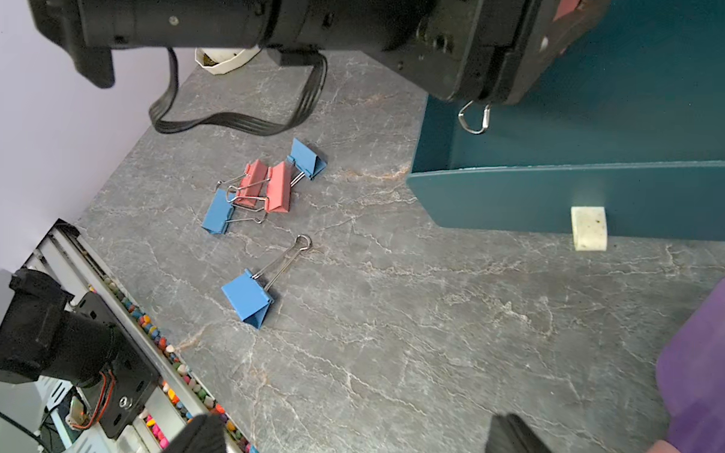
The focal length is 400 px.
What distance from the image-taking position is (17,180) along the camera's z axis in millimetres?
584

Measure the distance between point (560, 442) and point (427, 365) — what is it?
9.5 cm

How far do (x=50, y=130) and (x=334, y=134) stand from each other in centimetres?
45.4

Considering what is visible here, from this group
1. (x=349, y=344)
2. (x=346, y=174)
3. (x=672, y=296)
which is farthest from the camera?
(x=346, y=174)

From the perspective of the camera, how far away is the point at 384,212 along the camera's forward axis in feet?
1.296

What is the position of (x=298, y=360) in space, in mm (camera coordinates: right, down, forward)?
(-57, 110, 362)

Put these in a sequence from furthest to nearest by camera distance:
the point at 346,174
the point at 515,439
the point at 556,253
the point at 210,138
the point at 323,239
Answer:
the point at 210,138 → the point at 346,174 → the point at 323,239 → the point at 556,253 → the point at 515,439

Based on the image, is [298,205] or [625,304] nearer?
[625,304]

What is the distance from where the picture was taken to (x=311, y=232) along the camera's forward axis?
420 mm

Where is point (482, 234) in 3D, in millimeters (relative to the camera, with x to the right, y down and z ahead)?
(101, 6, 347)

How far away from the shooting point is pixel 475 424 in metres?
0.287

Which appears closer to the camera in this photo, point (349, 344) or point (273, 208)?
point (349, 344)

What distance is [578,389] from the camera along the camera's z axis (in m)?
0.273

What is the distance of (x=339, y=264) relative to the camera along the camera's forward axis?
0.389 m

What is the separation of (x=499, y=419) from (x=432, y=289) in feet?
0.821

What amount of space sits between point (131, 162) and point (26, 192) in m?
0.155

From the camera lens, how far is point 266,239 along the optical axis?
1.444 feet

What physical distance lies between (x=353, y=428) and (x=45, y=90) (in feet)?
2.008

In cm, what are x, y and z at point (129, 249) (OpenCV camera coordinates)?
(-31.4, 2.8, 53.4)

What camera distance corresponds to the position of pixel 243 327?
40.1 centimetres

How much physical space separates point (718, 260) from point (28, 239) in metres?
0.844

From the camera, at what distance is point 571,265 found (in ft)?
1.007
